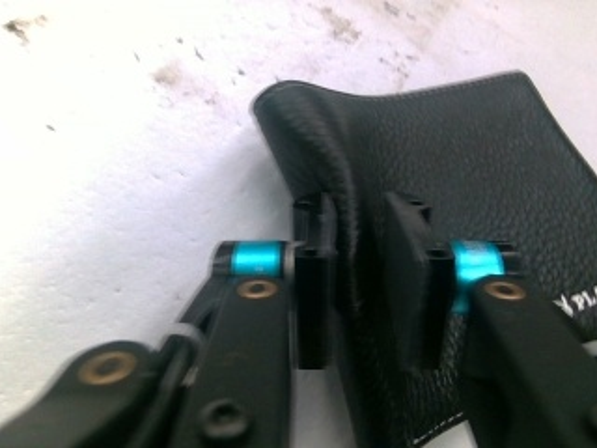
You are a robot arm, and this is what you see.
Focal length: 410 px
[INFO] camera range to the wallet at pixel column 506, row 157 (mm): 144
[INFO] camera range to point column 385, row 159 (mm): 128
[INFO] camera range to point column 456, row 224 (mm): 121
